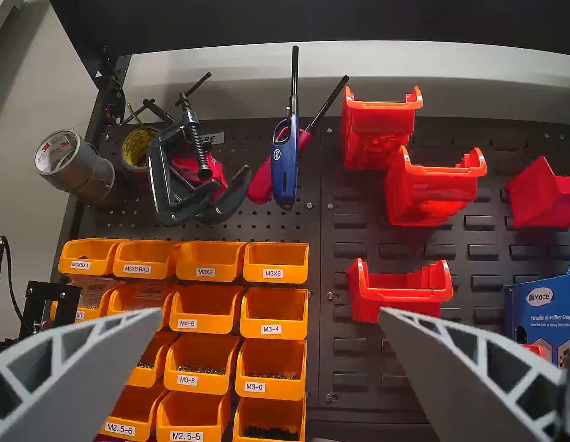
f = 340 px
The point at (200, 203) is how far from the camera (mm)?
That's 430 millimeters.

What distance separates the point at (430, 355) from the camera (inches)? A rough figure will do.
It's roughly 3 inches from the lens.

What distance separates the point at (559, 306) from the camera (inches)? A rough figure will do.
Looks like 14 inches.

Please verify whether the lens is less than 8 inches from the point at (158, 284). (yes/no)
No

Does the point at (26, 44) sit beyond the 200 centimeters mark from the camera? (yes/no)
No

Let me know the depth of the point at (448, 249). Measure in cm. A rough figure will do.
I'd say 54 centimeters.

